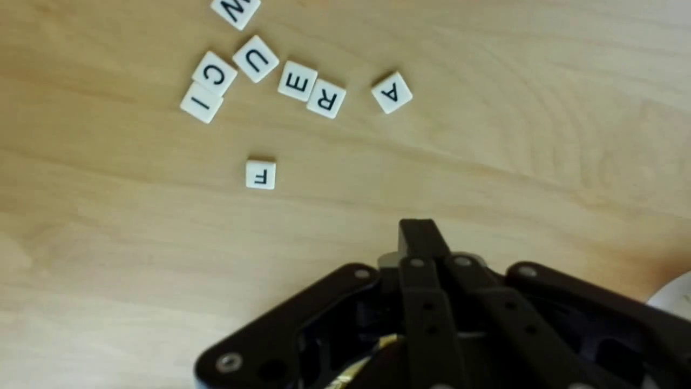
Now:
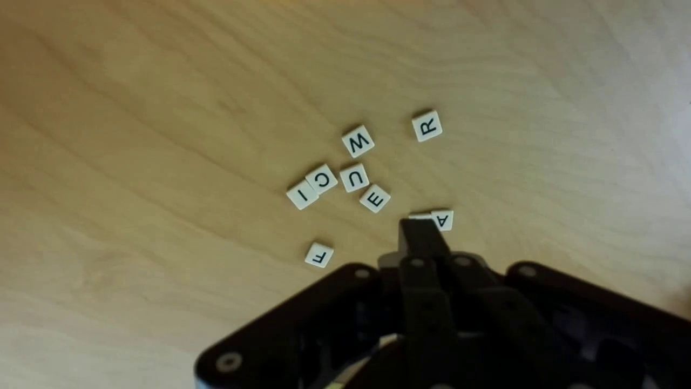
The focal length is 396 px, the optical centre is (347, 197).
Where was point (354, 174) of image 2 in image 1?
[252, 53]
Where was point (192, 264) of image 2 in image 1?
[127, 218]
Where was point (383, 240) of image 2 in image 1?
[333, 135]
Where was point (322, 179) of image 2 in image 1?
[213, 74]
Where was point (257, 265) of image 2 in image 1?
[196, 203]
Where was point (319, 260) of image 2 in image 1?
[263, 181]
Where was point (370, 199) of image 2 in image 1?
[290, 83]
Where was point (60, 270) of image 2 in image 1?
[6, 254]
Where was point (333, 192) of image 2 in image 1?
[238, 87]
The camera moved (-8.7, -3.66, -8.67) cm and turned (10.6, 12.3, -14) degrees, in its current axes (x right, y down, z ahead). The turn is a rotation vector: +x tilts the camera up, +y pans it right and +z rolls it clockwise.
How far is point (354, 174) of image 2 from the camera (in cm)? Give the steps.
Match in image 1: (252, 53)
Lens distortion: small
Without the rotation = (252, 53) rotated by (-10.6, -12.3, 14) degrees = (195, 95)
Disparity in x = 195 - 354 = -159 px
Pixels from centre = 195 - 347 = -152 px
Depth = (focal length × move right - pixels from centre × move ahead) / disparity = (396 × (-8.7) - (-152) × (-8.67)) / (-159) = (-3445.2 - 1317.84) / (-159) = -4763.04 / (-159) = 30.0 cm
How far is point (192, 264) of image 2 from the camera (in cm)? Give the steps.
Match in image 1: (127, 218)
Lens distortion: small
Without the rotation = (127, 218) rotated by (-10.6, -12.3, 14) degrees = (-14, 226)
Disparity in x = -14 - 192 = -206 px
Pixels from centre = -14 - 347 = -361 px
Depth = (focal length × move right - pixels from centre × move ahead) / disparity = (396 × (-8.7) - (-361) × (-8.67)) / (-206) = (-3445.2 - 3129.87) / (-206) = -6575.07 / (-206) = 31.9 cm
